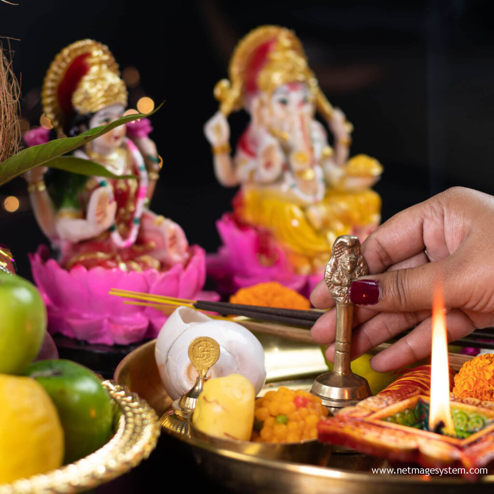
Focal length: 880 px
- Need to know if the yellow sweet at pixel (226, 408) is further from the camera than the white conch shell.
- no
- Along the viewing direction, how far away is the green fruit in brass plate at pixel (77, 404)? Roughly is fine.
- 48 centimetres
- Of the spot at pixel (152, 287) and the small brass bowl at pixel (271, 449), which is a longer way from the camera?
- the spot at pixel (152, 287)
